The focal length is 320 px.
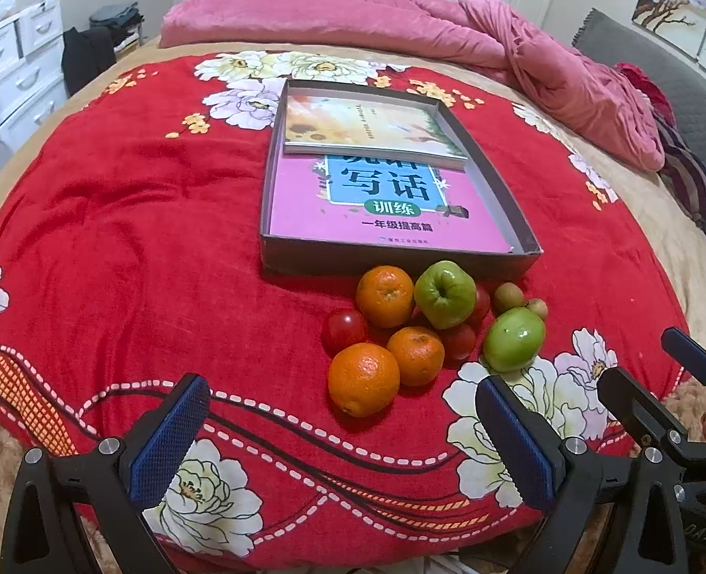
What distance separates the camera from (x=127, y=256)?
200 millimetres

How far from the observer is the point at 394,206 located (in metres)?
0.275

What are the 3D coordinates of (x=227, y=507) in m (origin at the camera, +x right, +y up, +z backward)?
(-0.073, -0.130, -0.143)

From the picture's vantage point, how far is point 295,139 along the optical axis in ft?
0.964

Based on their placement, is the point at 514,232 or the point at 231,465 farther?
the point at 514,232

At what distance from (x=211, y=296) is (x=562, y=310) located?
28.6 cm

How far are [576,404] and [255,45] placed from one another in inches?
32.71

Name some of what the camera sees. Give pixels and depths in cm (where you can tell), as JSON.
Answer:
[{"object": "bed", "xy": [662, 242]}, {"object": "pink quilt", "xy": [404, 30], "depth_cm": 58.3}, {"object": "red flowered blanket", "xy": [120, 242], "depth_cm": 20.6}, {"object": "shallow grey box", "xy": [394, 258], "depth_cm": 21.5}]

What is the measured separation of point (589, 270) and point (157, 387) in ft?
1.332

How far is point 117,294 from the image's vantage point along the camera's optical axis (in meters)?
0.186

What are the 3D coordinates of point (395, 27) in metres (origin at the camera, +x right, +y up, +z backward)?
(0.109, 0.630, -0.579)

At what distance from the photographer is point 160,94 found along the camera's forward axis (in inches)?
13.30

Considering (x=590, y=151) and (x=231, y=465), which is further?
(x=590, y=151)

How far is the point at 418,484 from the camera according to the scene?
16.5 centimetres

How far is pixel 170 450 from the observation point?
7.3 centimetres

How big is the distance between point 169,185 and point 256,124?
0.126m

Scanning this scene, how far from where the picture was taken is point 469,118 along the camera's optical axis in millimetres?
421

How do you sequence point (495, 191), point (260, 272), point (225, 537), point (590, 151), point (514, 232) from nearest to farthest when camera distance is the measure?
point (225, 537), point (260, 272), point (514, 232), point (495, 191), point (590, 151)
